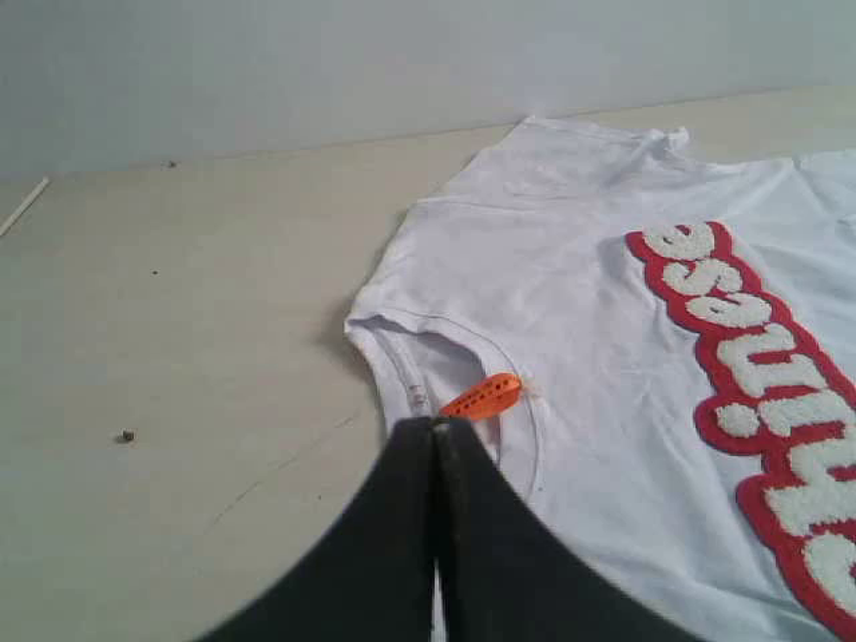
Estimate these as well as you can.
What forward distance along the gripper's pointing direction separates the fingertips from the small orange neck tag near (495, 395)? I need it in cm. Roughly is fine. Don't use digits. twenty-one centimetres
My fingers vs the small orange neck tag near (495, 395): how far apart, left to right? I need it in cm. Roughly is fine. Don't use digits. right by four centimetres
